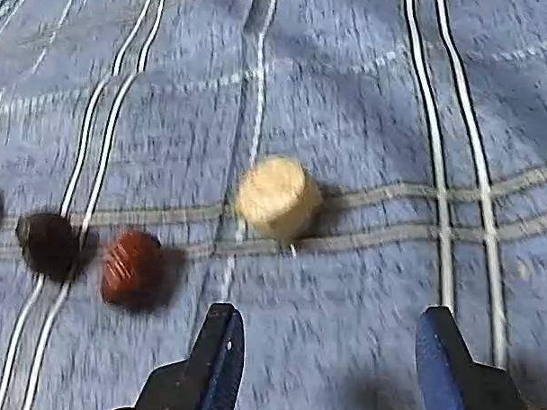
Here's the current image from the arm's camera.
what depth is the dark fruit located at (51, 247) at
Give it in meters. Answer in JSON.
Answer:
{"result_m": 0.191}
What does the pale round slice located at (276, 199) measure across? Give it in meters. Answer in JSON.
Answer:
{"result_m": 0.029}
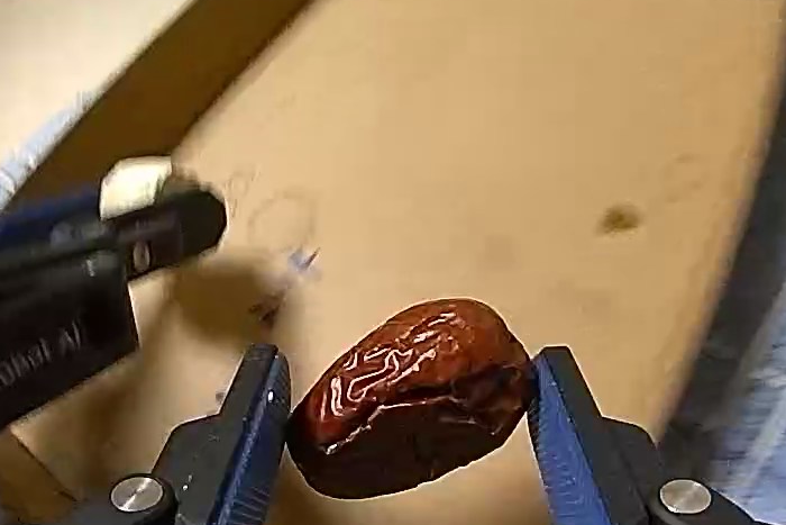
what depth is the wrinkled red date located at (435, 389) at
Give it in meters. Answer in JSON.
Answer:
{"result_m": 0.108}
